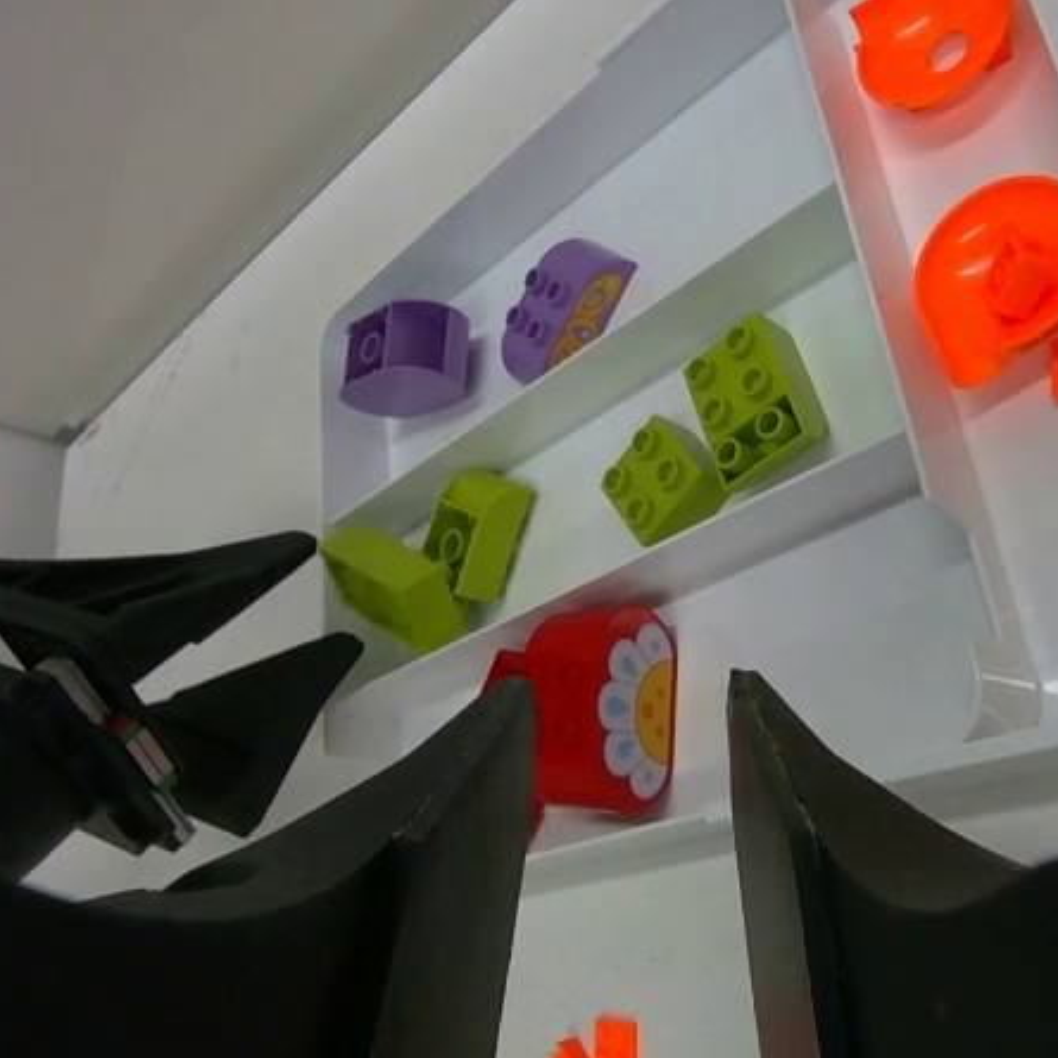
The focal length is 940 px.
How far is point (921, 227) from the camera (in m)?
0.277
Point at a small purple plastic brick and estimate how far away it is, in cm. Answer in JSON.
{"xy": [407, 350], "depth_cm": 38.0}
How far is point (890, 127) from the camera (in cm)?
29.1
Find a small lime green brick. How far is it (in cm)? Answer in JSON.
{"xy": [662, 483], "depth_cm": 29.3}
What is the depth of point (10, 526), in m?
0.770
